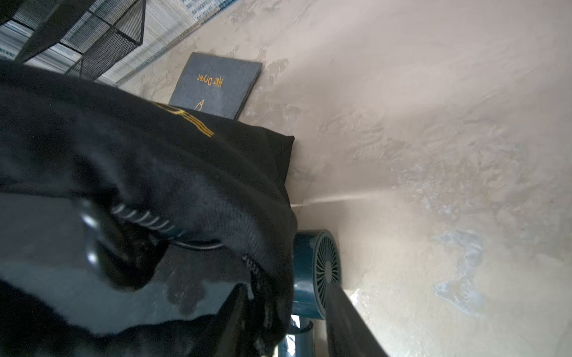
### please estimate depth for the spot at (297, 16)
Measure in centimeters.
32.6 cm

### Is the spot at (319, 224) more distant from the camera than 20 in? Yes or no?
no

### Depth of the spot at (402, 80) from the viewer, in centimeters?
22.7 cm

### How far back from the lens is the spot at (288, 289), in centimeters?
9.0 cm

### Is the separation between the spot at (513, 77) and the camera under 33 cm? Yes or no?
yes

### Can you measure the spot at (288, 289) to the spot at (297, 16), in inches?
14.4 in

